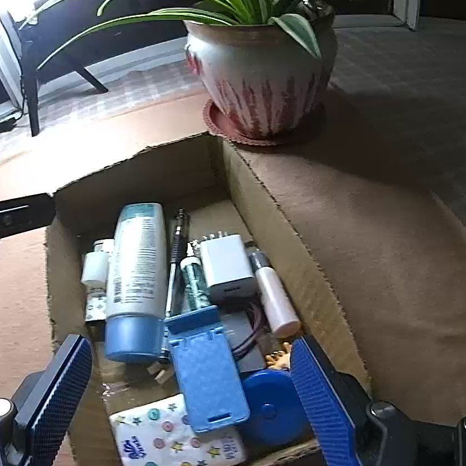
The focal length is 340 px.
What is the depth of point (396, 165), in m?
0.319
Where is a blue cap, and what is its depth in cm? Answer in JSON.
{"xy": [133, 338], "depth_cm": 23.0}
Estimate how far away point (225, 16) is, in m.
0.281
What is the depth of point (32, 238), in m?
0.354
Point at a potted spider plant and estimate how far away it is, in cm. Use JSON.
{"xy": [260, 83], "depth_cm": 28.5}
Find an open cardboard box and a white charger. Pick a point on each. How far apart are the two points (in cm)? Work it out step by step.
Open cardboard box: pixel (298, 249), depth ≈ 21.6 cm
White charger: pixel (227, 268), depth ≈ 24.6 cm
Gap in the image plane ≈ 4.7 cm
Depth gap = 24.6 - 21.6 = 3.0 cm
Distance = √(gap in the image plane² + depth gap²) = √(4.7² + 3.0²) = 5.6 cm
